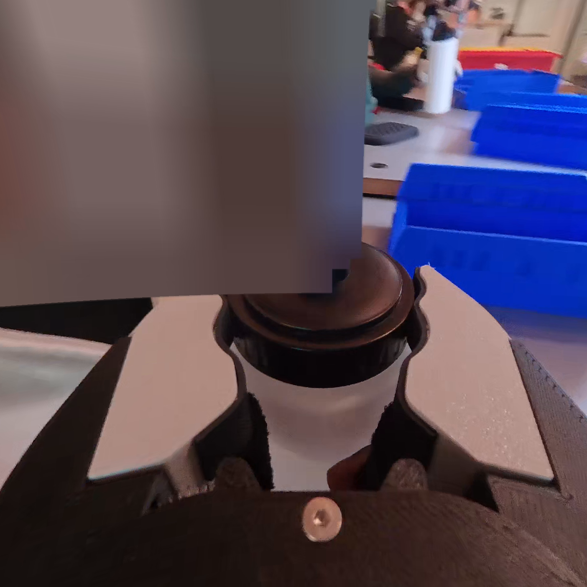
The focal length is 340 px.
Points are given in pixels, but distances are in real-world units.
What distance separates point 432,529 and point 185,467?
1.77 inches

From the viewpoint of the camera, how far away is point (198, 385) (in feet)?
0.256

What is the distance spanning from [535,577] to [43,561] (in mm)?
68

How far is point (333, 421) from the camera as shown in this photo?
29.7cm

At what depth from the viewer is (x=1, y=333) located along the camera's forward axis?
18.7 cm

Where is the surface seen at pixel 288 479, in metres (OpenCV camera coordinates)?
(-0.002, 0.142, 0.263)

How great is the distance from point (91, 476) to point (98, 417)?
0.013 m

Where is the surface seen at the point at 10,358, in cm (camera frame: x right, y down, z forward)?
(-14.4, 3.3, 18.9)

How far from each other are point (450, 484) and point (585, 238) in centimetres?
59.2

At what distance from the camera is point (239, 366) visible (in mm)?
84

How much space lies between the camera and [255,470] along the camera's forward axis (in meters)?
0.249

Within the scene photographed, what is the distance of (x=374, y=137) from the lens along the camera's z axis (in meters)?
0.798

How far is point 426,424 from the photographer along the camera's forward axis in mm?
67

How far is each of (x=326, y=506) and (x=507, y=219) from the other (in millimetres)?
577

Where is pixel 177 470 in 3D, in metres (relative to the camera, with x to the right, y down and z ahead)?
(-0.021, 0.033, 0.066)

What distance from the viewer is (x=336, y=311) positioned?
0.102 m

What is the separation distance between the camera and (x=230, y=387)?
3.04 inches
